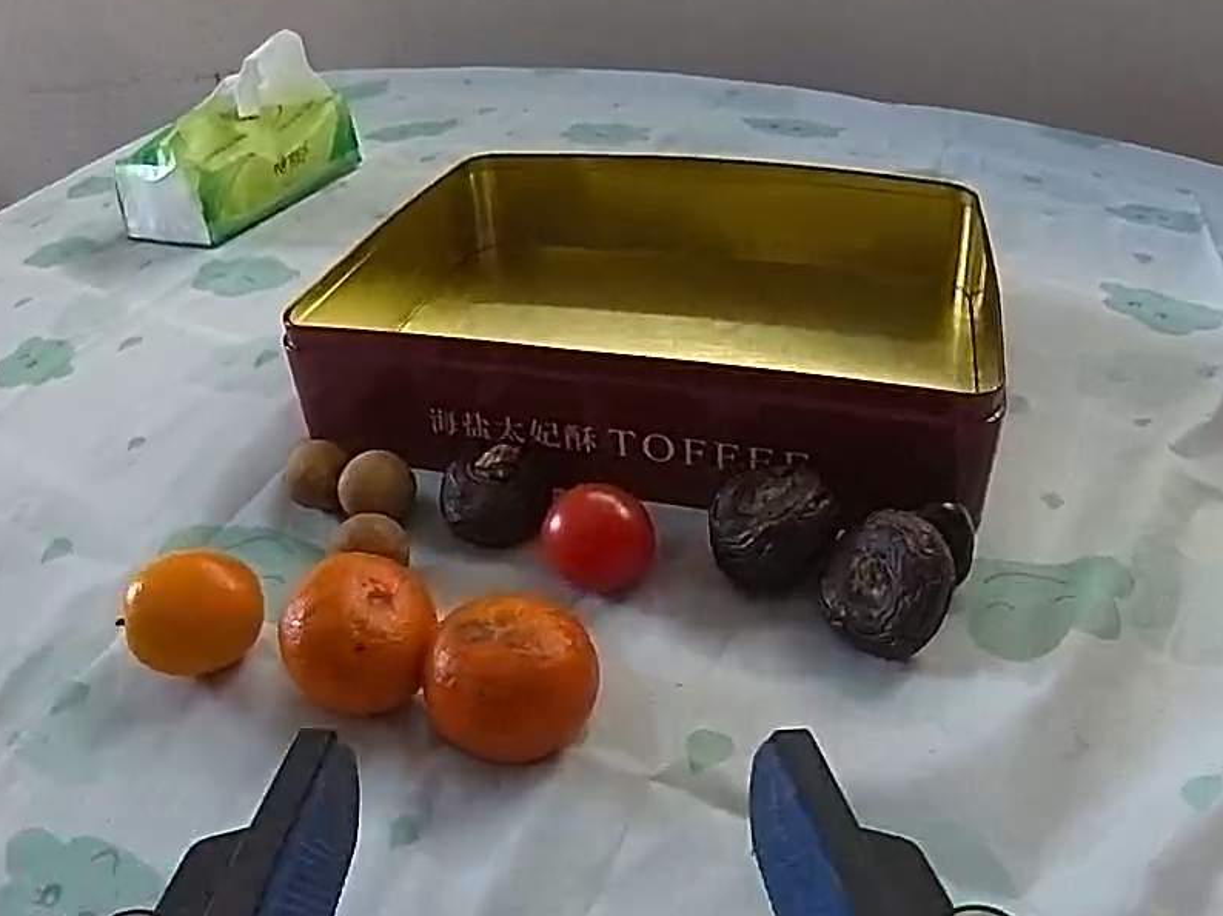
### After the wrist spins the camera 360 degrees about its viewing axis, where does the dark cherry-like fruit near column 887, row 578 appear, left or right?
right

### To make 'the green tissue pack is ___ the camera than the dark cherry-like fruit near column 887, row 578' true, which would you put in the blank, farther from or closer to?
farther from

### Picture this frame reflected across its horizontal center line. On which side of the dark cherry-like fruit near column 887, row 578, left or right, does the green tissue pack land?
left

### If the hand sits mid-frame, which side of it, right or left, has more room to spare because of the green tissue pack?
right

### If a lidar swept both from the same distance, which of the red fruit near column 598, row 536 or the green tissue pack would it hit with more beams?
the green tissue pack

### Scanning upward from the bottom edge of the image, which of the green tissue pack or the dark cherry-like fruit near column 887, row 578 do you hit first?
the dark cherry-like fruit

